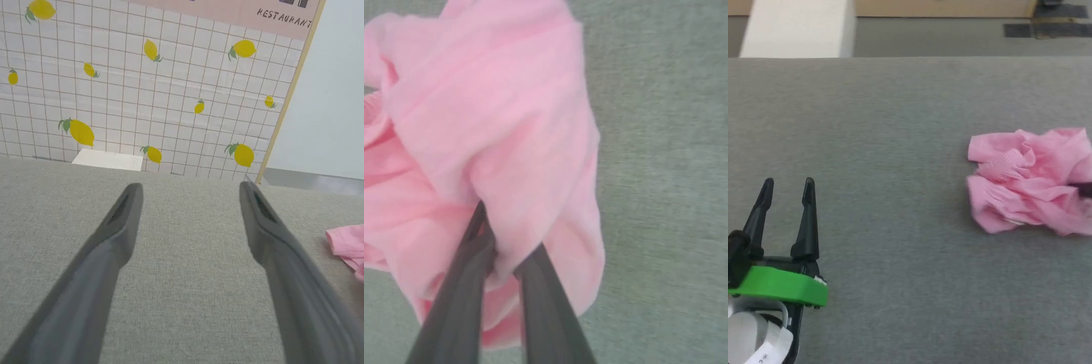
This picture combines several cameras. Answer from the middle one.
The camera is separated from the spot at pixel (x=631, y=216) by 13.6 cm.
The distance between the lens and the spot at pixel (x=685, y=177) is 13.1 cm.
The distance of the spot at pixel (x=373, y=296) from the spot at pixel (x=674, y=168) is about 22.7 cm.
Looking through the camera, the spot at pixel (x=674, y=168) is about 13.1 cm away.
